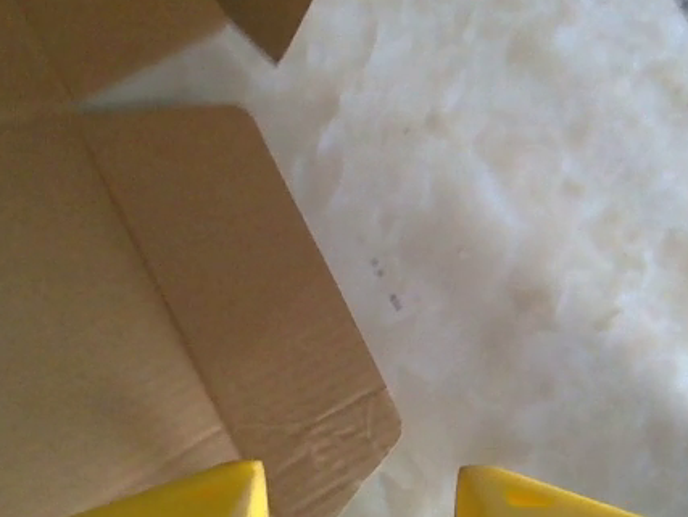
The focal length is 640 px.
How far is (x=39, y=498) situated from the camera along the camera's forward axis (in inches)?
6.33

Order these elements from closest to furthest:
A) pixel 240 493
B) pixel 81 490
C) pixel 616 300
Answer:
pixel 240 493
pixel 81 490
pixel 616 300

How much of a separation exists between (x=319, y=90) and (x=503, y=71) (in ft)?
0.345

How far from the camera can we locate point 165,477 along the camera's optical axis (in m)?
0.176

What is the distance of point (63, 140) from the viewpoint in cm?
19.2

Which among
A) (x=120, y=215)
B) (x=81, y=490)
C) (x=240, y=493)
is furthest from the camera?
(x=120, y=215)

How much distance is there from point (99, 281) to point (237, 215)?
50 millimetres

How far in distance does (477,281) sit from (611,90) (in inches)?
6.31

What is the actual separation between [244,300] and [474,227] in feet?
0.348

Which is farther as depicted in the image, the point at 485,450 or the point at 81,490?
the point at 485,450

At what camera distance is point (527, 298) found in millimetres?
262

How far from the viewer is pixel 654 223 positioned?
32.1cm

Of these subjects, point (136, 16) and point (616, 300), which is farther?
point (616, 300)

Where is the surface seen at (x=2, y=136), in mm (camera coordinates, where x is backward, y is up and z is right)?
(-184, 35, -98)

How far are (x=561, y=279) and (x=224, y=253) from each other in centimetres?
15.1

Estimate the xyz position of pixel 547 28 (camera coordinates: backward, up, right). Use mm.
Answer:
(-329, 120, 106)

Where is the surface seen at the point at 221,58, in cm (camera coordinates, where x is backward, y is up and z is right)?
(-22.8, 7.1, -4.4)

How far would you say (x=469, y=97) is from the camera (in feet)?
0.931

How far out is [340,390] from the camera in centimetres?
21.0

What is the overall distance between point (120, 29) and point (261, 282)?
96 mm

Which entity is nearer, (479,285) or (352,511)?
(352,511)

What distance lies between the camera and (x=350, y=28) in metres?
0.262

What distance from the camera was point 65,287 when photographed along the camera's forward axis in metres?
0.179
